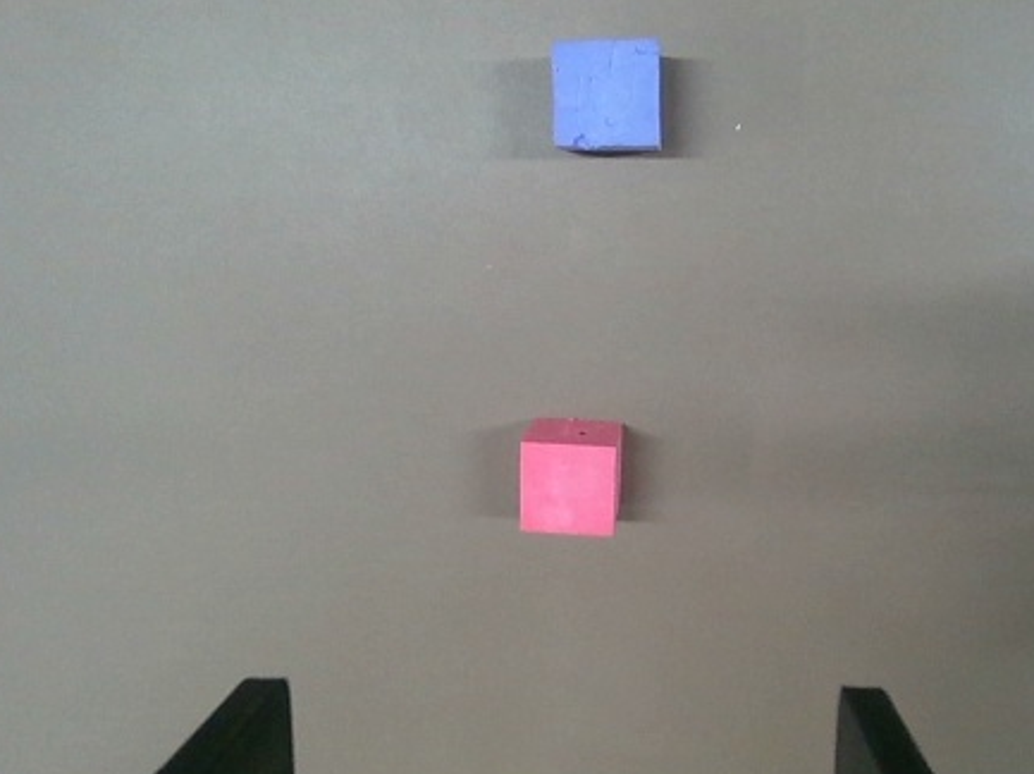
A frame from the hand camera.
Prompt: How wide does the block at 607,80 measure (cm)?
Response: 6.0cm

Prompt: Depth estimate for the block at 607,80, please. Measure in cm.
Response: About 52.5cm.

